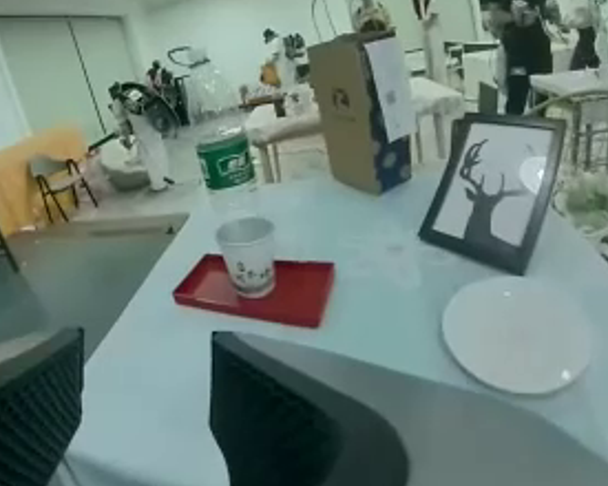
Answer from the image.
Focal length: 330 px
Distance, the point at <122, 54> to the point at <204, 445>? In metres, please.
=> 5.884
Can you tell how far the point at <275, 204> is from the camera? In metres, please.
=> 0.673
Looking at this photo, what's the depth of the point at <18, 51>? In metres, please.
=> 2.417
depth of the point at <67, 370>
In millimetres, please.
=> 74
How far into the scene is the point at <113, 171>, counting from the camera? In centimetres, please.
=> 322.2
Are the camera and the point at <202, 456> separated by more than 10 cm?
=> yes
